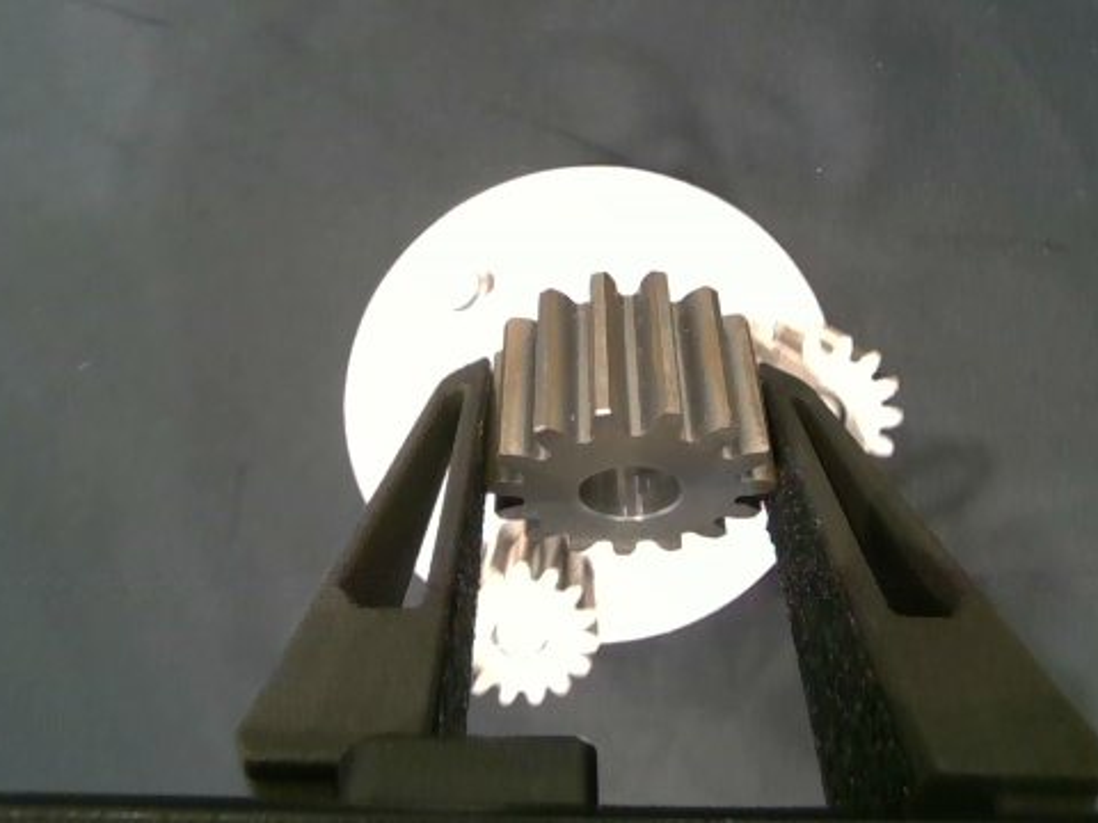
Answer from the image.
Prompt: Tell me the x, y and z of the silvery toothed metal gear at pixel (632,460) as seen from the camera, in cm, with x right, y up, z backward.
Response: 1.1, -0.7, -10.6

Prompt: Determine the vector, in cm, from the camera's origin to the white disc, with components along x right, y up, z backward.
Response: 0.2, 4.8, -19.3

